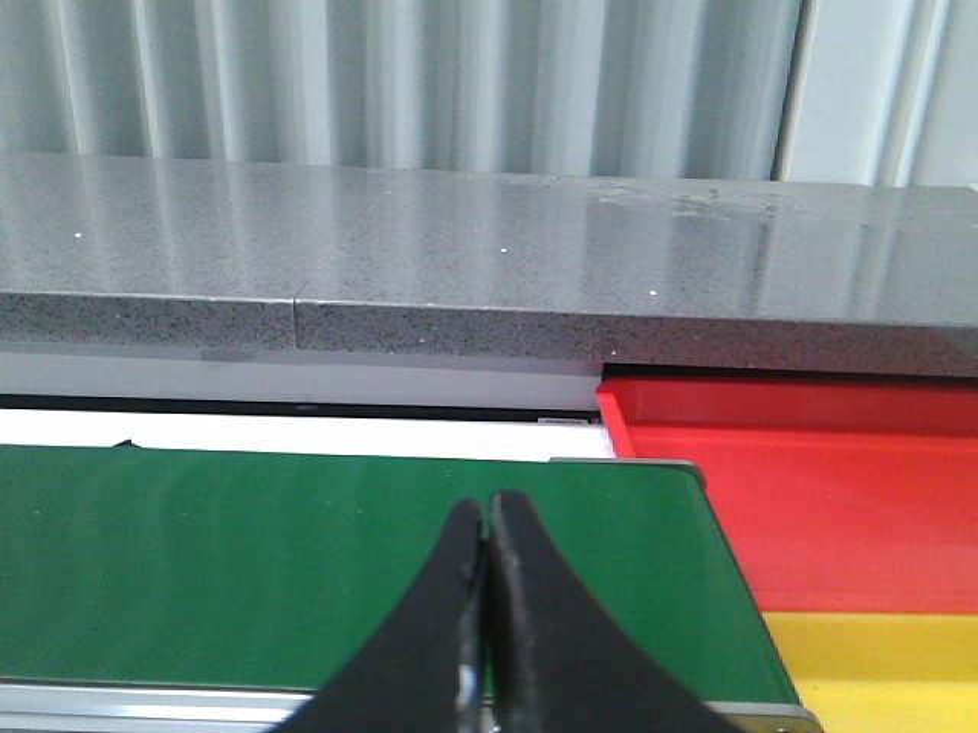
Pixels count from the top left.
Input: how far till the fingertips are even with the yellow tray near x=880, y=665
Use centimeters.
Output: 17.3 centimeters
Input: Move the end effector until it points at the yellow tray near x=880, y=665 — how far in each direction, sideways and vertical (centimeters)?
Output: 17.4 centimeters right; 18.2 centimeters down
Input: How far away from the fingertips is the green belt near x=307, y=550 (centimeters)?
Output: 21.8 centimeters
Input: Should the TCP slide left or right to align with the red tray near x=825, y=489?
Output: right
Input: What's the camera's distance to the red tray near x=825, y=489 (centimeters)?
Output: 49.0 centimeters
